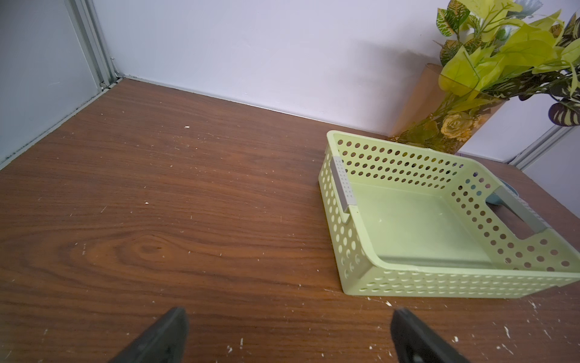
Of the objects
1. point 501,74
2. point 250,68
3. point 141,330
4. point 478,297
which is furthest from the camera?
point 250,68

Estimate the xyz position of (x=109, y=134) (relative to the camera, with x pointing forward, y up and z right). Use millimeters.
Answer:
(325, 88, -289)

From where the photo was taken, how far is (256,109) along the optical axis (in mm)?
502

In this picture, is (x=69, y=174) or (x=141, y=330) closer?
(x=141, y=330)

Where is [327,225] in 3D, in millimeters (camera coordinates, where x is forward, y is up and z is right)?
(298, -44, 54)

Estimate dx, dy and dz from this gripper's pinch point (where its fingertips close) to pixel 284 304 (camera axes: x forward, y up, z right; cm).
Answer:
(11.7, -5.7, -0.7)

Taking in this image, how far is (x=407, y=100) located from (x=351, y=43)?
0.698ft

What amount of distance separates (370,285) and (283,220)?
0.427 ft

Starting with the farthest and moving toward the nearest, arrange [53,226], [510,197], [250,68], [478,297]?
[250,68] > [510,197] > [478,297] > [53,226]

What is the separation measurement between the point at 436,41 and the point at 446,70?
0.132m

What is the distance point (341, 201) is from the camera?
225 mm

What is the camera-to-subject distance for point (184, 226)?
246 millimetres

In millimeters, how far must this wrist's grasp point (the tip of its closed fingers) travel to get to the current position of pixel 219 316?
131

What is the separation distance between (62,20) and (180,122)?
0.242 m

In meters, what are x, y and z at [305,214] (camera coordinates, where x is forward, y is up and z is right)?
(0.304, -0.029, 0.023)

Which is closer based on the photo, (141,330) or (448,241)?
(141,330)

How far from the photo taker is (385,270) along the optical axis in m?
0.178

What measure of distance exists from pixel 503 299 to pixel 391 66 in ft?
1.554

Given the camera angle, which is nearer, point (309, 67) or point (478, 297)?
point (478, 297)

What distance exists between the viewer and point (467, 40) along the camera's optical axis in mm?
366

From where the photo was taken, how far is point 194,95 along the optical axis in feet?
1.562

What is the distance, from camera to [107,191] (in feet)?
0.833

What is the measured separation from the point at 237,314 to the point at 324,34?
0.512 metres

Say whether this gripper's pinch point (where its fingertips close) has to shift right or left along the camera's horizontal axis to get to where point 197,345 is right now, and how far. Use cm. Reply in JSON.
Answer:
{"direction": "left", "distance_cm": 8.0}

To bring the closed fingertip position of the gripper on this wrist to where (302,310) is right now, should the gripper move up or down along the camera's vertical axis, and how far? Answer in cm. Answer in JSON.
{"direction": "down", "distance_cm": 6.4}

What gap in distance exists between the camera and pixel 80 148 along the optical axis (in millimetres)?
293

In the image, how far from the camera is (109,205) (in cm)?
24.2
